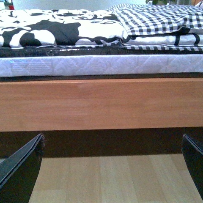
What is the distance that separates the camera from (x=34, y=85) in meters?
0.45

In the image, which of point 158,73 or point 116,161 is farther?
point 116,161

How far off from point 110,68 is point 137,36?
12.2 centimetres

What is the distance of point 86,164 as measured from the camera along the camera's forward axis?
74.2 cm

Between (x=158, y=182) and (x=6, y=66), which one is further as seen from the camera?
(x=158, y=182)

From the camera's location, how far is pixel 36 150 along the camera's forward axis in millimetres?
88

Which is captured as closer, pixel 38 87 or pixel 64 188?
pixel 38 87

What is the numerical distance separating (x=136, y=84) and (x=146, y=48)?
0.355 ft

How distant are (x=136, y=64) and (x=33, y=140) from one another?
17.05 inches

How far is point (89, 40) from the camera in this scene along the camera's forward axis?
1.539ft

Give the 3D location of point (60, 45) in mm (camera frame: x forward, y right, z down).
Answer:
(474, -117, -159)

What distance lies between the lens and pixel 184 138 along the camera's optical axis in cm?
10.1

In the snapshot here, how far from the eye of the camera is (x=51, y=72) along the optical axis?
1.533 ft

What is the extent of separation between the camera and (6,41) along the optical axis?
1.498 feet

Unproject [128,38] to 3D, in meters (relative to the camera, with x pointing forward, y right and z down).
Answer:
(0.482, 0.076, -0.179)

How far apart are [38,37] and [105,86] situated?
230 millimetres

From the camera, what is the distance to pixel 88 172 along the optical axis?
70.5 centimetres
